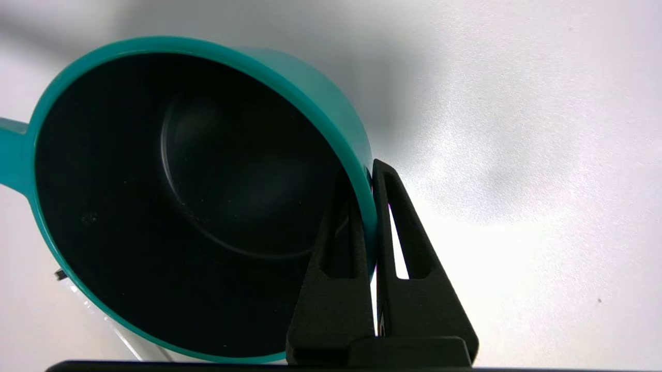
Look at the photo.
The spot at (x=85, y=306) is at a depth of 22.4 cm.
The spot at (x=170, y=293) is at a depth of 10.3 cm.
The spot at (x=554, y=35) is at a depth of 15.2 cm.
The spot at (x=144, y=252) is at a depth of 10.4 cm.
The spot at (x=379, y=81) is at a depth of 16.4 cm.
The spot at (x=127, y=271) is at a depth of 9.8 cm.
